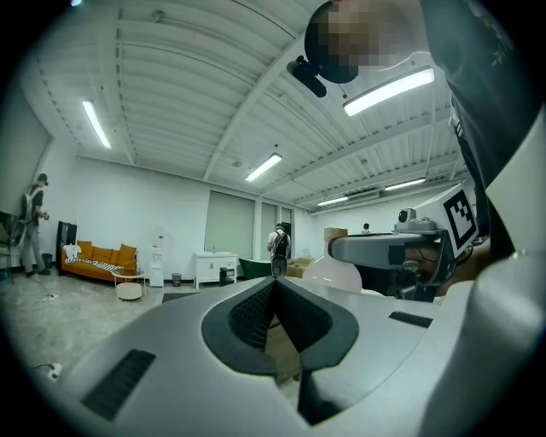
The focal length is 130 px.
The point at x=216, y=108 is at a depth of 1.570 meters.
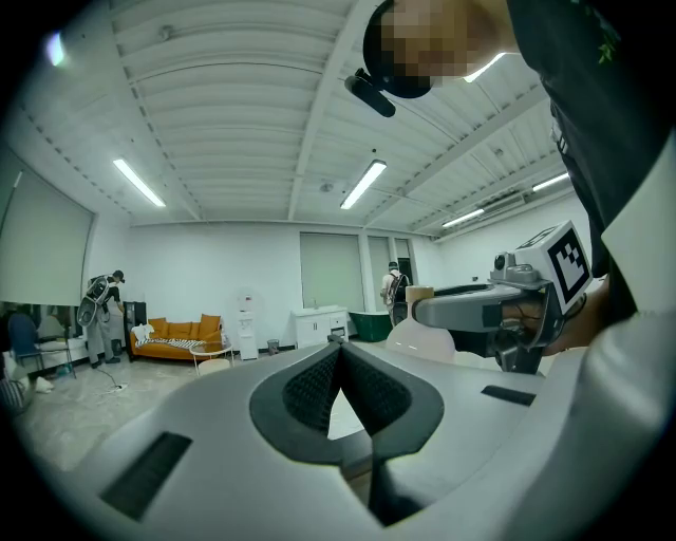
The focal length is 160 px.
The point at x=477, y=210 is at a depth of 3.282 meters.
